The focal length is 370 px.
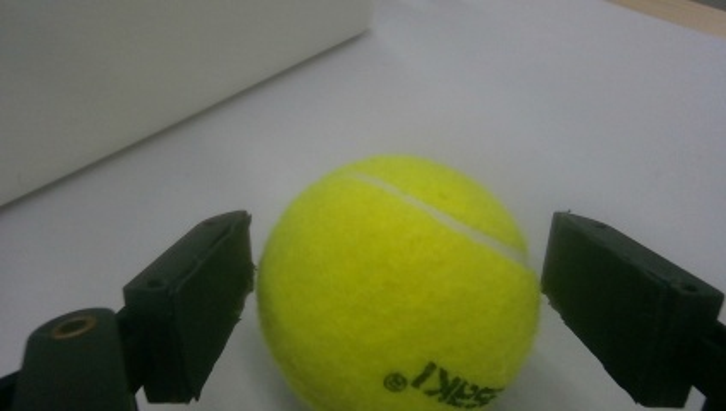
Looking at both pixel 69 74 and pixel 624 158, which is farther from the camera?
pixel 624 158

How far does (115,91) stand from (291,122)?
0.246ft

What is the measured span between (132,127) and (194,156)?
2.9cm

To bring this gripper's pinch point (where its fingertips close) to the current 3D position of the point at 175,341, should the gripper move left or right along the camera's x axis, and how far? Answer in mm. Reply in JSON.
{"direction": "left", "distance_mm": 38}

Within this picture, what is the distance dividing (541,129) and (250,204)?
140 mm

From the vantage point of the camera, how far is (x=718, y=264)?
134 mm

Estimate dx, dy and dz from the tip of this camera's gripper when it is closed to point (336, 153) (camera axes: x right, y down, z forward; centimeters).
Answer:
(-2.1, -3.0, 6.0)

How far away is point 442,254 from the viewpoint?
2.39 inches

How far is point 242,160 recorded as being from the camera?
170 millimetres

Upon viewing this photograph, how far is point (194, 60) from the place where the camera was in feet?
0.55

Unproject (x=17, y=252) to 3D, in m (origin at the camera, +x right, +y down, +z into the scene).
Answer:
(-0.134, 0.018, 0.144)

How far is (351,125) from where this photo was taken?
0.600 ft

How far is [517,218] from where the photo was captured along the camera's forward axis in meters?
0.15

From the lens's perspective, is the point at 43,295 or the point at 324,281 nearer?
the point at 324,281

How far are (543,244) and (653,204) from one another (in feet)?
0.18

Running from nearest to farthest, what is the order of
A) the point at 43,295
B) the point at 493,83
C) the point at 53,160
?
the point at 43,295
the point at 53,160
the point at 493,83

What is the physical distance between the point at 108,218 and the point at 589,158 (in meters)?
0.21

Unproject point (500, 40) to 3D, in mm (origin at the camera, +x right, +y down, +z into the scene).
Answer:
(85, -101, 228)

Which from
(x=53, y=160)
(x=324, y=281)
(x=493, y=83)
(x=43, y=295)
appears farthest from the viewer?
(x=493, y=83)

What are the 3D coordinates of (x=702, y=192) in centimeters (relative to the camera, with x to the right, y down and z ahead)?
(14.2, -0.5, 15.4)

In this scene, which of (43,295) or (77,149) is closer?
(43,295)

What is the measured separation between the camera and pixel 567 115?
0.606 ft

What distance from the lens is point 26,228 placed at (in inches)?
5.91

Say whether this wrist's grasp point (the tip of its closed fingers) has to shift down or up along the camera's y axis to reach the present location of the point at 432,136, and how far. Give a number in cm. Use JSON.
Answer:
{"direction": "up", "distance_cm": 3.9}

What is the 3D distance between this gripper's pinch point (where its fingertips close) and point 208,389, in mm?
75

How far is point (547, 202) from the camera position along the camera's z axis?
0.500 ft

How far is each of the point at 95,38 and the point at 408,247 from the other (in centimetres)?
14.8
